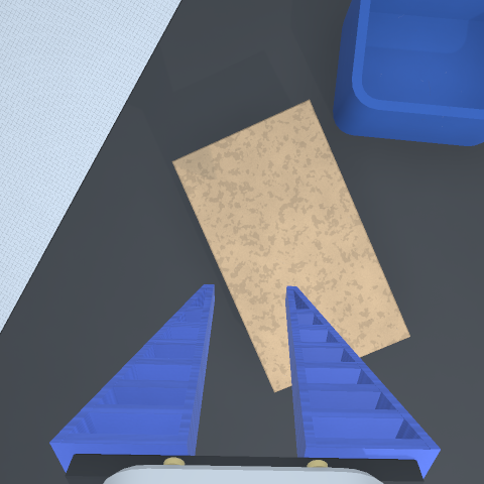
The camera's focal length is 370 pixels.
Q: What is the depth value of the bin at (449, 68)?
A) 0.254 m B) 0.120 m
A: A
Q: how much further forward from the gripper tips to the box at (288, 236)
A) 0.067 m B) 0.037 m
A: A
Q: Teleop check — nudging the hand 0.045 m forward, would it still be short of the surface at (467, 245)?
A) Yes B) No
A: A
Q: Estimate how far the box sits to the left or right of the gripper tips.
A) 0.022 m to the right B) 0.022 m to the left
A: A
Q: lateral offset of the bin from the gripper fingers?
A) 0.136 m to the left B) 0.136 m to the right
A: B
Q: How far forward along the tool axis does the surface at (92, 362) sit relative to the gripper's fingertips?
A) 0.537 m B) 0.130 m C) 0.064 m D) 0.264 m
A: C
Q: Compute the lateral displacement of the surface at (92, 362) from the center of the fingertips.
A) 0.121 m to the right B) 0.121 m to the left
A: B
